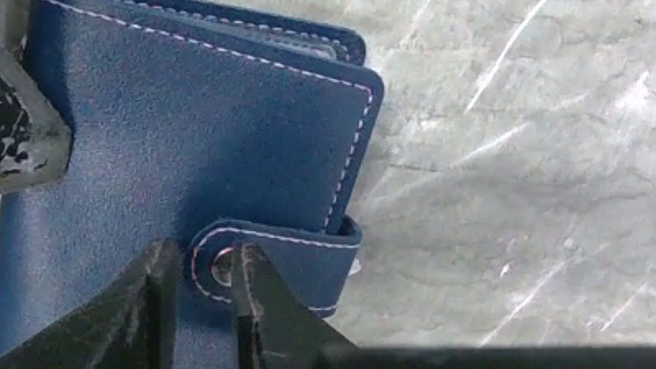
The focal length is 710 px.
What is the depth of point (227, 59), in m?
0.146
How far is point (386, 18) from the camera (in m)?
0.162
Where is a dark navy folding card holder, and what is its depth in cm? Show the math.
Pixel: (215, 97)
Endpoints: (2, 200), (354, 254)
Apparent size = sqrt((354 - 2)^2 + (254 - 200)^2) = 356 px
Physical size: about 7.9 cm
Depth = focal length * physical size / apparent size = 710 * 7.9 / 356 = 15.8 cm
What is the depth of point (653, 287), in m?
0.190
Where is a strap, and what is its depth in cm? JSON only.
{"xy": [312, 256], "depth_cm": 16.0}
